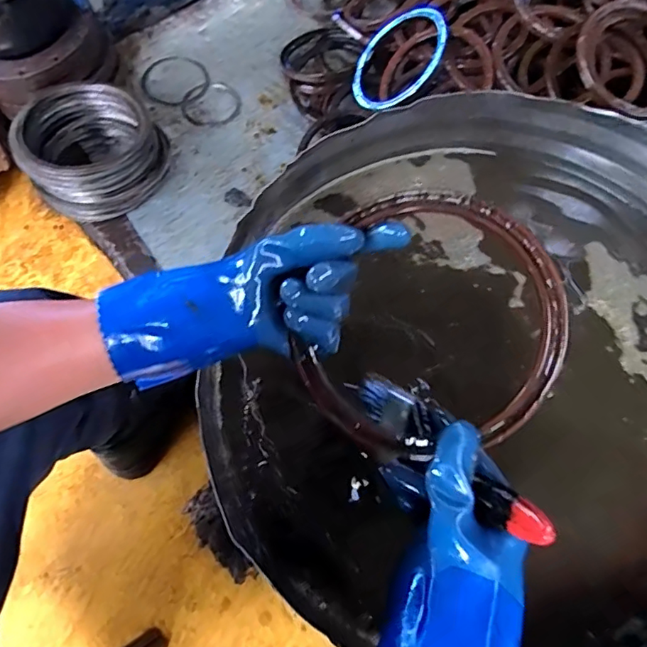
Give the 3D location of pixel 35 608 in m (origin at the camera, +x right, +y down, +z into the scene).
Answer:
(-0.402, 0.398, 0.722)

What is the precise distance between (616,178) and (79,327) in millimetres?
593

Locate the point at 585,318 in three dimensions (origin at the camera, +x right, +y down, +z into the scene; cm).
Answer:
(28.1, -0.6, 56.5)

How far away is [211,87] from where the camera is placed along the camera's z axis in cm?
103.9

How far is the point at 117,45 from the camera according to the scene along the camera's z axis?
1037 mm

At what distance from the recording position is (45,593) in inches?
28.69

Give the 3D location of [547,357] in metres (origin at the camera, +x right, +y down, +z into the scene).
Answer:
(0.156, 0.024, 0.366)

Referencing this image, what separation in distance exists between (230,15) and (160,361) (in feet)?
3.331

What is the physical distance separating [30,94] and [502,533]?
0.978 meters

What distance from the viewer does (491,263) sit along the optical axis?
584 millimetres

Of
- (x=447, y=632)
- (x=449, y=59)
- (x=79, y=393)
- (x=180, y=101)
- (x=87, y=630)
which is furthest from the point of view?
(x=180, y=101)

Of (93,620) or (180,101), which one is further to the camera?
(180,101)

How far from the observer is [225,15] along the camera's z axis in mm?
1104

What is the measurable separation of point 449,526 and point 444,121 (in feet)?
1.451

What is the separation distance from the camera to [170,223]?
0.921 m

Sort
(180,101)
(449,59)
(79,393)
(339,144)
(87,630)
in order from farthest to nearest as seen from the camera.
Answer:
(180,101), (449,59), (87,630), (339,144), (79,393)

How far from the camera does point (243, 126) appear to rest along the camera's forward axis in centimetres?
101.0

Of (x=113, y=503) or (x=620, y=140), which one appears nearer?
(x=620, y=140)

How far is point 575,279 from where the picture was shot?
1.912 ft

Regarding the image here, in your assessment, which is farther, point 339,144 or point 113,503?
point 113,503

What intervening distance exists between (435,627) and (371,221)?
270mm

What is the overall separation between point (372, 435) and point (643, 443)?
0.988ft

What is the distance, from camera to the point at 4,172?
3.131 feet
